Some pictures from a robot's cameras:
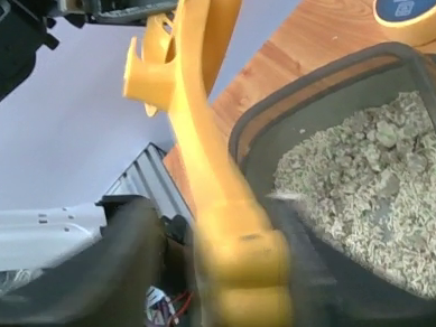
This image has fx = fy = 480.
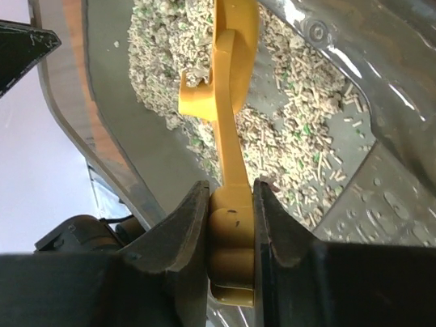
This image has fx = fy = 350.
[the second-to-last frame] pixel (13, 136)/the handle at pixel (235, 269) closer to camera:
the handle at pixel (235, 269)
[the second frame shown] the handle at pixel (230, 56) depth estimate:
18.9 centimeters
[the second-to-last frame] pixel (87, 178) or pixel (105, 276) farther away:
pixel (87, 178)
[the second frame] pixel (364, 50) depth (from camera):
10.9 centimeters
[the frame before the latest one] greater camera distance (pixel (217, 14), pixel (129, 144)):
pixel (129, 144)
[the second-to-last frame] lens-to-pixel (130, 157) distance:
87.3 centimeters
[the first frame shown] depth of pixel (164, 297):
59.1 centimeters
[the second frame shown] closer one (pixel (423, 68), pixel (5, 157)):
pixel (423, 68)
